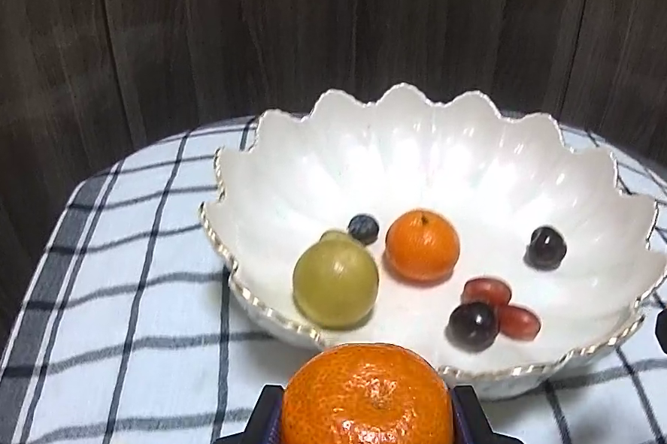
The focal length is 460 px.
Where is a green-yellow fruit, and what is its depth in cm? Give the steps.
Location: (335, 281)
Edge pixels: (304, 252), (369, 316)
Size in the image = sqrt((369 - 304)**2 + (316 - 252)**2) = 91 px
Physical size ~ 4.9 cm
Distance from the camera = focal length * physical size / size in the image = 460 * 4.9 / 91 = 24.8 cm
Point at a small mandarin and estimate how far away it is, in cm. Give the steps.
Location: (421, 244)
Edge pixels: (415, 284), (429, 210)
Size in the image = sqrt((429 - 415)**2 + (284 - 210)**2) = 75 px
Physical size ~ 4.6 cm
Distance from the camera = focal length * physical size / size in the image = 460 * 4.6 / 75 = 28.2 cm
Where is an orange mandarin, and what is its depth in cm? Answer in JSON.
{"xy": [368, 424], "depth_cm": 9.8}
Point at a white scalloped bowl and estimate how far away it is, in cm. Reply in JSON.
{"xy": [598, 189], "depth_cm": 30.4}
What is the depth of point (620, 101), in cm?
52.5
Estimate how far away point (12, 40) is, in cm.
31.9
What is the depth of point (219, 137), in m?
0.428
